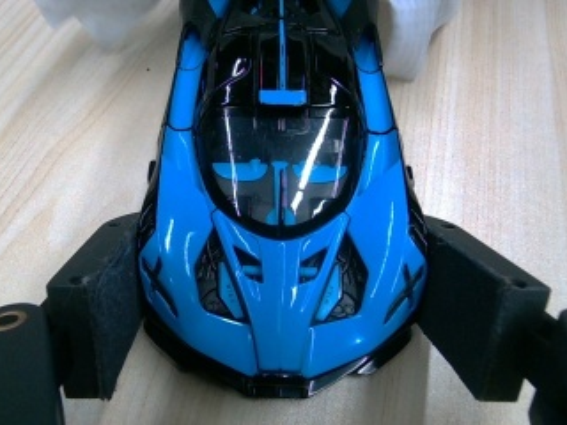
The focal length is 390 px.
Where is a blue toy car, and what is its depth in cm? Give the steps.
Pixel: (280, 234)
Edges: (146, 198), (415, 198)
Span in pixels = 415 − 146 = 269 px
True span ≈ 5.9 cm
Distance from the camera = focal length × true span ÷ span in pixels = 390 × 5.9 ÷ 269 = 8.6 cm
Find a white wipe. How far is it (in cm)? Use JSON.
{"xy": [411, 18], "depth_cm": 12.4}
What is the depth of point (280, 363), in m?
0.08
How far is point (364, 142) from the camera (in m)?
0.09
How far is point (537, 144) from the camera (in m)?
0.13
